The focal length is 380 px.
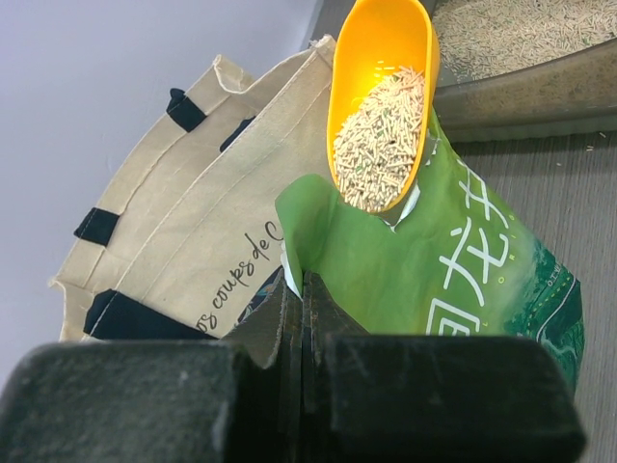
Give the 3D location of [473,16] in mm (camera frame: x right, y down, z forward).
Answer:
(209, -275, 475)

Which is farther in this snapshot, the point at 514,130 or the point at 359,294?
the point at 514,130

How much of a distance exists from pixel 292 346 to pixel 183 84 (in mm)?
548

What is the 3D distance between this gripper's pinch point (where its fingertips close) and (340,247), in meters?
0.023

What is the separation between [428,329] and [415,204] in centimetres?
6.1

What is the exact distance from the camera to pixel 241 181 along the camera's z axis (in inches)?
10.83

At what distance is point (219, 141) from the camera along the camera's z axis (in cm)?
38.5

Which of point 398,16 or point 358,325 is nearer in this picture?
point 358,325

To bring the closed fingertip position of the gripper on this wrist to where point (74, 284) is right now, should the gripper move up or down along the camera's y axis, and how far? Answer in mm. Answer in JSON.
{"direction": "down", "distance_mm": 31}

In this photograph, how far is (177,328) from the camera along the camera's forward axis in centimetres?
31.1

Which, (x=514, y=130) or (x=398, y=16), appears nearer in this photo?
(x=398, y=16)

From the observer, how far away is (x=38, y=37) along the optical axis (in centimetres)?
40.9

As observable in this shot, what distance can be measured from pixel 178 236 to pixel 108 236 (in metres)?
0.155

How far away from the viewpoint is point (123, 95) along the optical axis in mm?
481

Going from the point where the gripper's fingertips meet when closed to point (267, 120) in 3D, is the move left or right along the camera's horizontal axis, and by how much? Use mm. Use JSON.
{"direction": "left", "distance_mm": 24}

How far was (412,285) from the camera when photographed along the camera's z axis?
18.1 cm

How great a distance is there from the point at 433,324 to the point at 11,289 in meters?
0.454

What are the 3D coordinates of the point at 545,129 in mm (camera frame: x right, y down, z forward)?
(222, -98, 353)

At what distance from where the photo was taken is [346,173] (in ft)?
0.687

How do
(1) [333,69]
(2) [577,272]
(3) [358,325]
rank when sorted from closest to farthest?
1. (3) [358,325]
2. (1) [333,69]
3. (2) [577,272]

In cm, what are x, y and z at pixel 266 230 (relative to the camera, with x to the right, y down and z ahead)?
(-3.5, -0.3, 30.8)

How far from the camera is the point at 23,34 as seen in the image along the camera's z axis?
1.313 ft

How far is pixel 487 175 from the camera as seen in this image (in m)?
0.405

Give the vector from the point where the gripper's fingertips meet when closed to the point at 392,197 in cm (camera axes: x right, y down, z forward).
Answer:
(4.4, -3.6, 3.6)

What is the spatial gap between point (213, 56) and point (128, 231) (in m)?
0.312

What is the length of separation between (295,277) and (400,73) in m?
0.147

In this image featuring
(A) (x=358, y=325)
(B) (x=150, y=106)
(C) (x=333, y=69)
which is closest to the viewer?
(A) (x=358, y=325)
